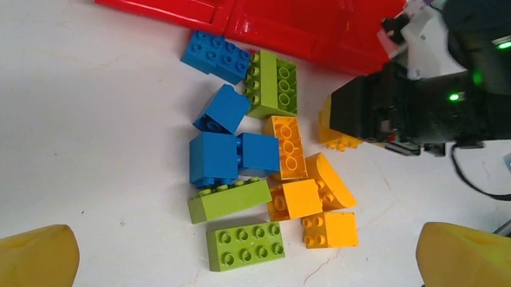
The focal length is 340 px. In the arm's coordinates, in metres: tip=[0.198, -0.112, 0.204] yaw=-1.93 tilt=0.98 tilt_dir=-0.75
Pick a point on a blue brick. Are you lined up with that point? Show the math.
Blue brick: pixel (221, 115)
Where the gripper would land if it went straight down: (118, 259)
Gap right in the image ≈ 0.065 m
Gap up in the image ≈ 0.116 m
Image right, in the arm's axes = (cos(yaw), sin(yaw)) = (cos(-1.93), sin(-1.93)) = (-0.352, -0.936)
Image up, in the arm's axes = (-sin(yaw), cos(yaw)) = (0.936, -0.352)
Move = gap right * image right + gap up * image up = 0.065 * (-0.352, -0.936) + 0.116 * (0.936, -0.352) = (0.086, -0.102) m
New position = tip + move = (0.198, -0.112) + (0.086, -0.102) = (0.284, -0.214) m
Length of the move = sqrt(0.086^2 + (-0.102)^2) = 0.133 m
Lined up (within 0.02 m)? 0.133 >= 0.02, so no
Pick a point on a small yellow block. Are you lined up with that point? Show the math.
Small yellow block: pixel (328, 230)
Where the gripper would land if it went straight down: (118, 259)
Gap right in the image ≈ 0.175 m
Gap up in the image ≈ 0.025 m
Image right, in the arm's axes = (cos(yaw), sin(yaw)) = (cos(-1.93), sin(-1.93)) = (-0.352, -0.936)
Image up, in the arm's axes = (-sin(yaw), cos(yaw)) = (0.936, -0.352)
Move = gap right * image right + gap up * image up = 0.175 * (-0.352, -0.936) + 0.025 * (0.936, -0.352) = (-0.038, -0.173) m
New position = tip + move = (0.198, -0.112) + (-0.038, -0.173) = (0.160, -0.285) m
Length of the move = sqrt((-0.038)^2 + (-0.173)^2) = 0.177 m
Lined up (within 0.02 m)? 0.177 >= 0.02, so no
